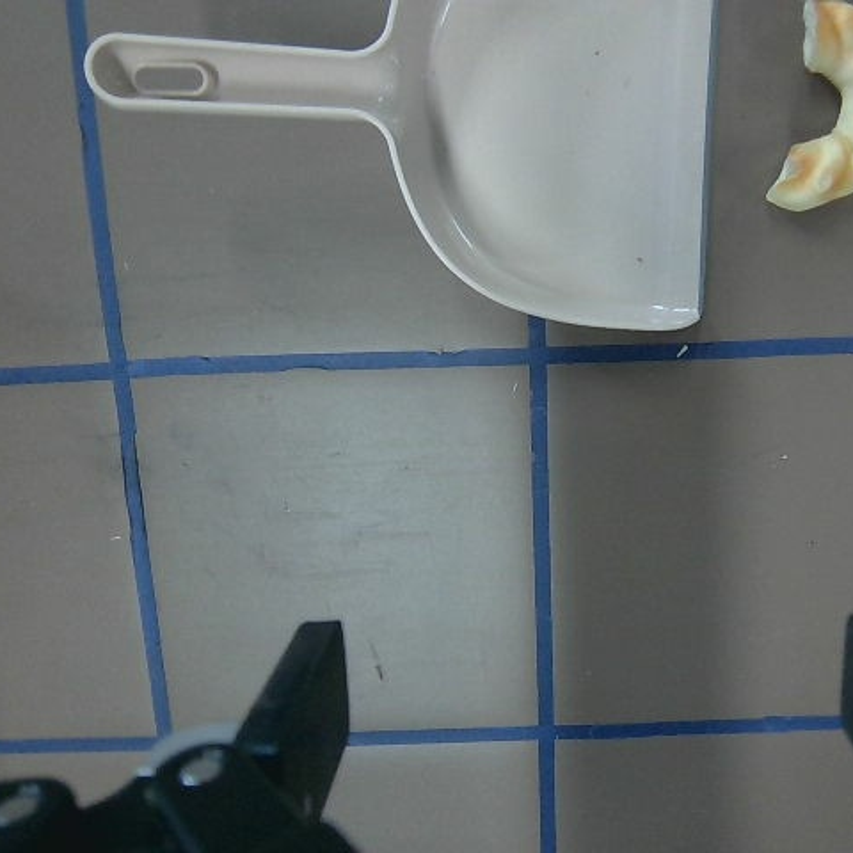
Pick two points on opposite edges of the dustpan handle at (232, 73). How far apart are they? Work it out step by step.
True span: about 14.1 cm
Opposite edges: (84, 67), (395, 81)
Span in pixels = sqrt((395 - 84)^2 + (81 - 67)^2) = 311 px
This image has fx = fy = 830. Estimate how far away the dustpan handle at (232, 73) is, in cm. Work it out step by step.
Distance = focal length * true span / span in pixels = 830 * 14.1 / 311 = 37.6 cm
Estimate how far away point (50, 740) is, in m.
0.524
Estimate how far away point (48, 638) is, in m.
0.509
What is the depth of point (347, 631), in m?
0.509
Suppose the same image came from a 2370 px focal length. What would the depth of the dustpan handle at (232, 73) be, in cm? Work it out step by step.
Distance = focal length * true span / span in pixels = 2370 * 14.1 / 311 = 107.5 cm
